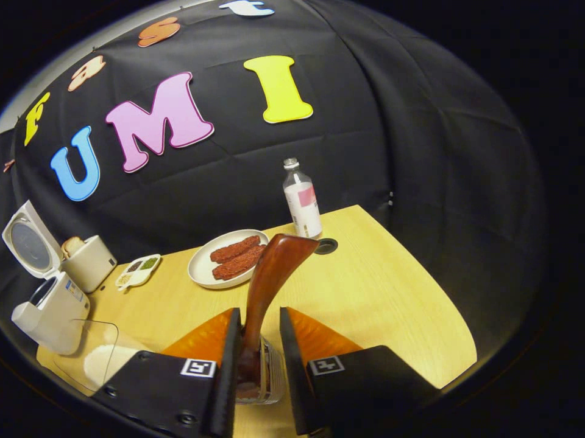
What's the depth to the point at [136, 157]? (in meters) Roughly 0.462 meters from the viewpoint.
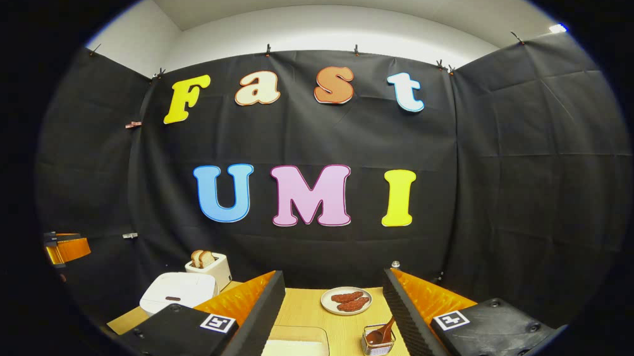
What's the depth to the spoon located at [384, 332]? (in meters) Roughly 0.357 meters from the viewpoint.
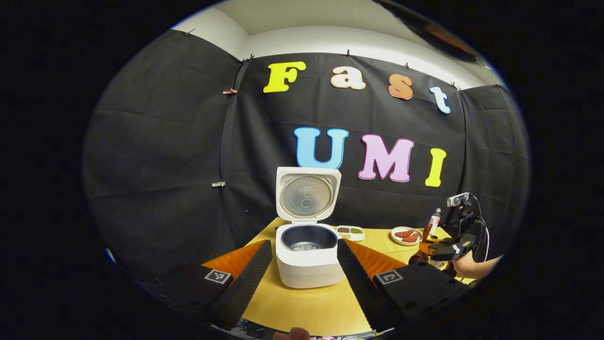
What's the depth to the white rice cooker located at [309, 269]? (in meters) Roughly 0.311 meters from the viewpoint.
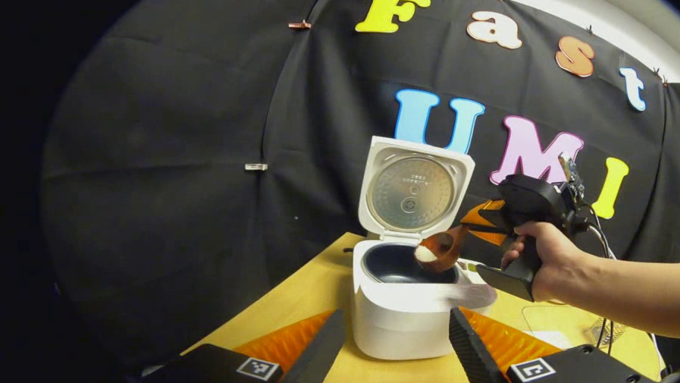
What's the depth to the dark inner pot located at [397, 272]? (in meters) Roughly 0.575 meters from the viewpoint.
